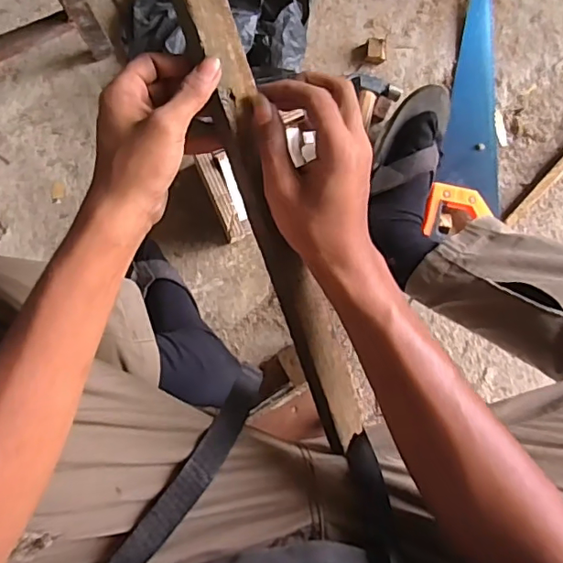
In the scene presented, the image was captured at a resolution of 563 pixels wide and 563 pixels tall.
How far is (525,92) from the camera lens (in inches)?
31.21

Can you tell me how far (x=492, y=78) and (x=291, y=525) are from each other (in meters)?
0.663

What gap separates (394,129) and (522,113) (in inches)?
10.35

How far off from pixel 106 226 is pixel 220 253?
408 mm

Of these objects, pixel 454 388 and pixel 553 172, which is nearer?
pixel 454 388

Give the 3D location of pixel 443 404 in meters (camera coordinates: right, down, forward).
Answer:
(0.106, 0.077, 0.367)

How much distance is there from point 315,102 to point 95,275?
18.0cm

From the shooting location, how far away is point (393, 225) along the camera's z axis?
69.2cm

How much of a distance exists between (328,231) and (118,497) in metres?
0.247

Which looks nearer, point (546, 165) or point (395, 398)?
point (395, 398)

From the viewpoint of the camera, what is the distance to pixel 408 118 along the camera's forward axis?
0.679 m

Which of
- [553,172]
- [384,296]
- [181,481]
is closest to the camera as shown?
[384,296]

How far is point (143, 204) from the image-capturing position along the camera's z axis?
336mm

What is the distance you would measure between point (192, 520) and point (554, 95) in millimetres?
787

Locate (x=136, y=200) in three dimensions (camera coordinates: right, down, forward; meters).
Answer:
(-0.094, -0.054, 0.330)

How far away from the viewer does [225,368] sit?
2.130ft

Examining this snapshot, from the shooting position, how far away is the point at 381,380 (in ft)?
1.271

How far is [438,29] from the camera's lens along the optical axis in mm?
749

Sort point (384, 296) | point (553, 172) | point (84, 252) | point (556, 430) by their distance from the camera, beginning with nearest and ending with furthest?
point (84, 252) < point (384, 296) < point (556, 430) < point (553, 172)

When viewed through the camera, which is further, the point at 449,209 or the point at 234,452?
the point at 449,209

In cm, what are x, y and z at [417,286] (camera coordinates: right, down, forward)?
(16.6, 0.1, 66.1)

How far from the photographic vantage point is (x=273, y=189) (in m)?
0.348

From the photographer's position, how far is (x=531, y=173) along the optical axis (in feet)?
2.682
